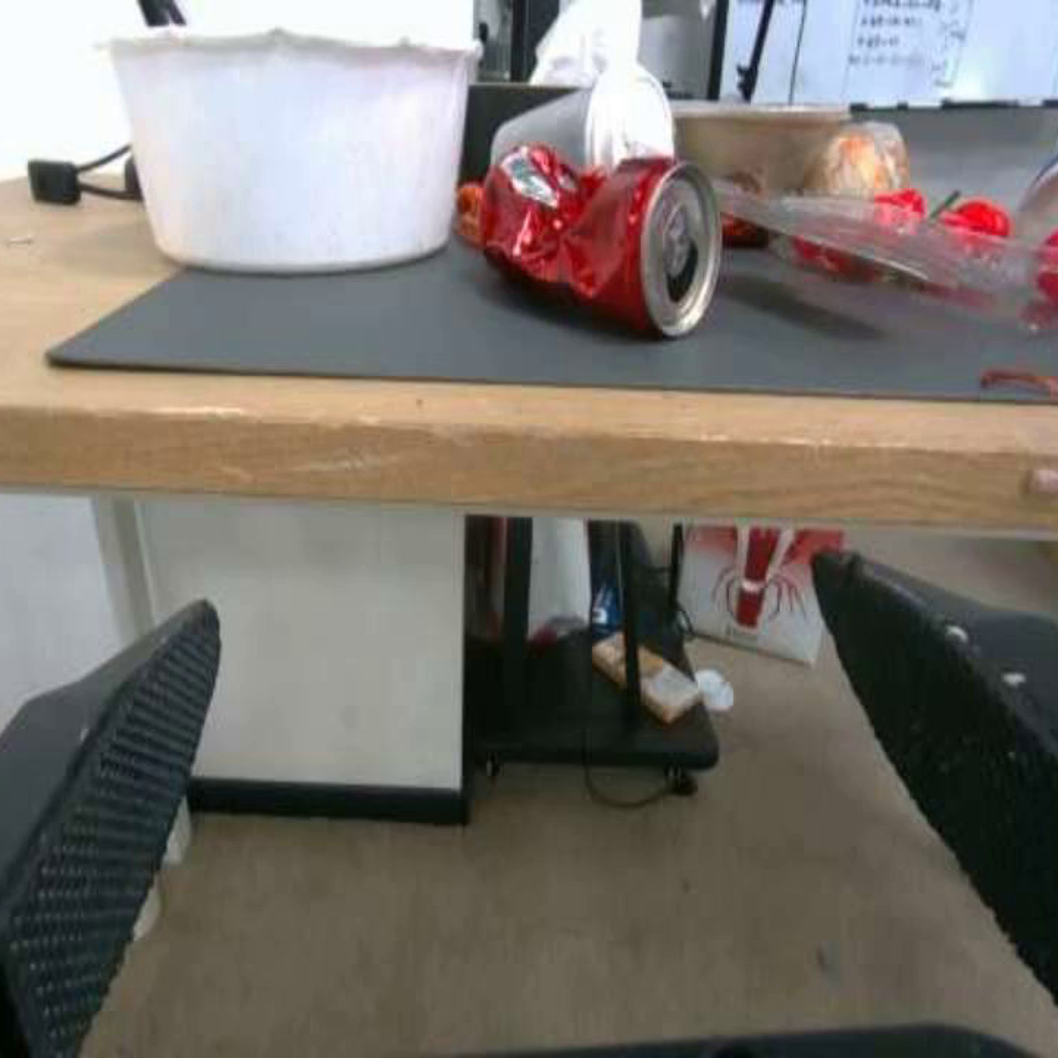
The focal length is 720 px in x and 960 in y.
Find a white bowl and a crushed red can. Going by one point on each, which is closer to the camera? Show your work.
White bowl: pixel (291, 147), depth ~ 35.7 cm
Crushed red can: pixel (606, 237), depth ~ 29.8 cm
Comparison: 29.8 < 35.7
Closer to the camera: crushed red can
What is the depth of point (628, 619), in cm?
115.2
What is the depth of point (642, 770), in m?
1.228
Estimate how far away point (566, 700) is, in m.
1.237
